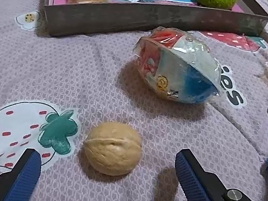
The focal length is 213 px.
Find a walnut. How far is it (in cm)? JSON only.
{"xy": [112, 153], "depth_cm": 11.7}
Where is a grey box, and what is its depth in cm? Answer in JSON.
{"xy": [148, 21], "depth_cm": 22.2}
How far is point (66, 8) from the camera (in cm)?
19.5
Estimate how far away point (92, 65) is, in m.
0.183
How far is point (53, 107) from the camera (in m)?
0.151
